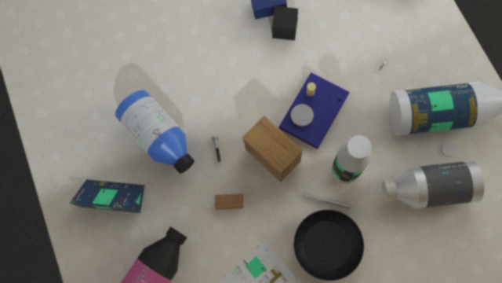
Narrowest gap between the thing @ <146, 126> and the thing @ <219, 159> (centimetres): 3.8 cm
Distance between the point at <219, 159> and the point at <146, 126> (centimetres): 12.2 cm
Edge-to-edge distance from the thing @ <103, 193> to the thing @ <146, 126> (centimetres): 4.3 cm
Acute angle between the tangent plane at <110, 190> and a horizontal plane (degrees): 46°
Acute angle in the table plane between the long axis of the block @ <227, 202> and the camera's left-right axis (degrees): 2°
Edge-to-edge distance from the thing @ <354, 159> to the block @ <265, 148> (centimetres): 4.8 cm
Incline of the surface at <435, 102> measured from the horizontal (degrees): 1°
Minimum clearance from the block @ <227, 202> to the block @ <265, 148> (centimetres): 5.4 cm
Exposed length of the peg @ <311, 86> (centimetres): 2.6 cm
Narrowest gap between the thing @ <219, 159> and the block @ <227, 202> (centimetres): 5.2 cm
